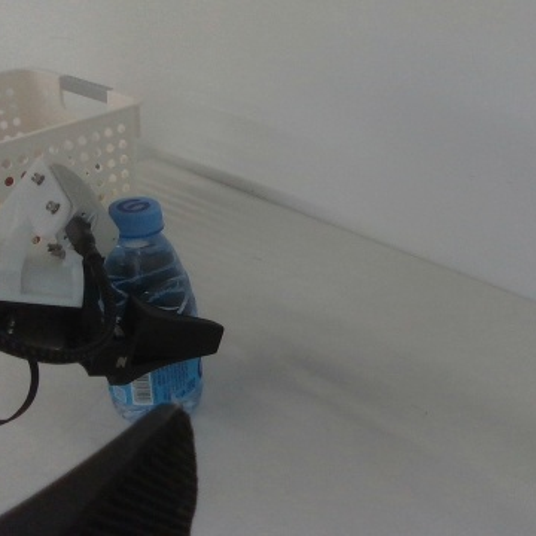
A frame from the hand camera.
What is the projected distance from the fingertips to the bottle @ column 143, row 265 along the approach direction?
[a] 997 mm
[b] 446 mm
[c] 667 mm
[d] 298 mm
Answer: [d] 298 mm
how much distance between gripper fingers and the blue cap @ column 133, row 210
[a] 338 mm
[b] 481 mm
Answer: [a] 338 mm
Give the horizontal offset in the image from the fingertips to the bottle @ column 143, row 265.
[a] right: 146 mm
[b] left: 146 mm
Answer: [b] left: 146 mm
